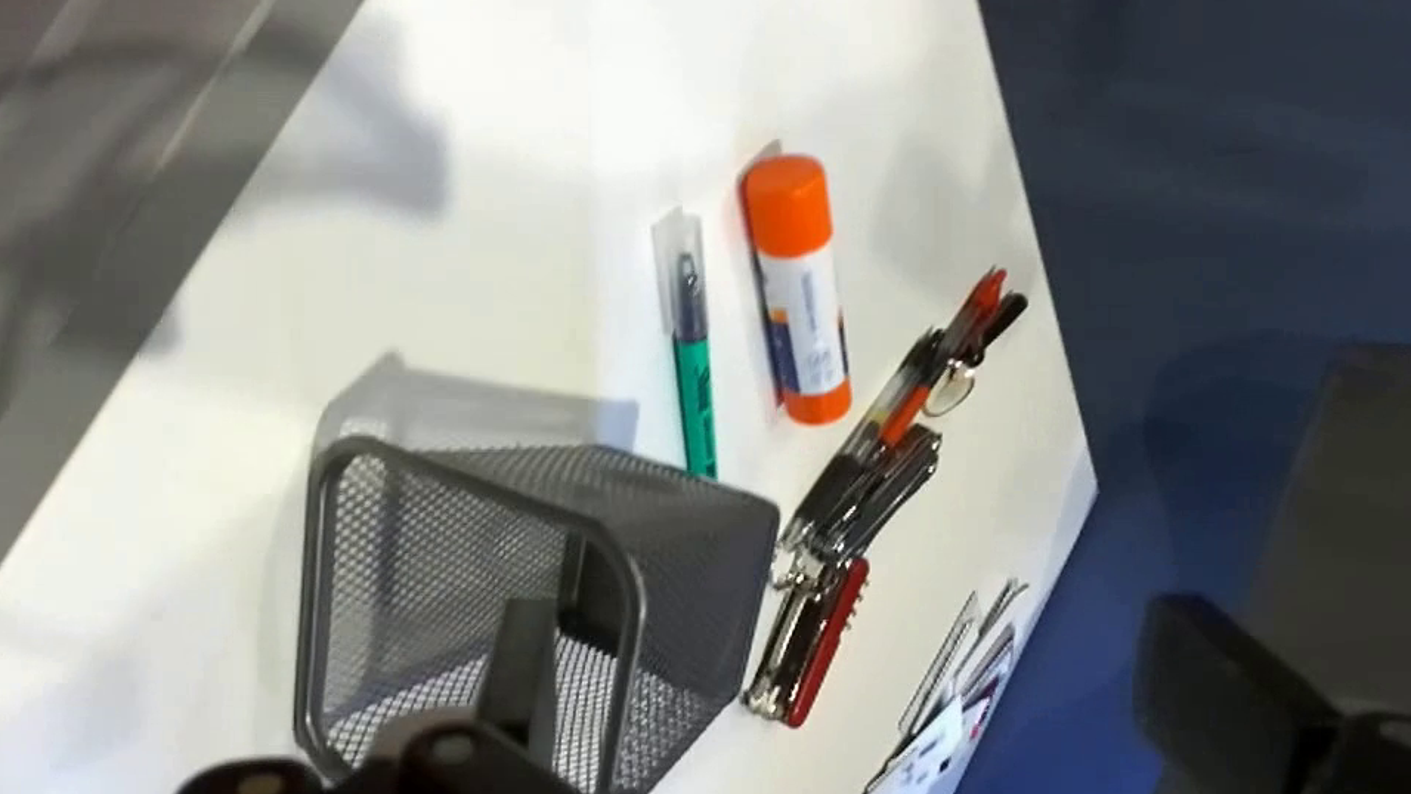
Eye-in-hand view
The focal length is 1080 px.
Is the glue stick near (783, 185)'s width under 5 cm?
Yes.
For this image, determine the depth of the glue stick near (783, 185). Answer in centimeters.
36.4
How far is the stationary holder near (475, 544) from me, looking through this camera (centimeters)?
32.4
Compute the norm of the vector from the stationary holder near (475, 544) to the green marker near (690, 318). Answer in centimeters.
10.7
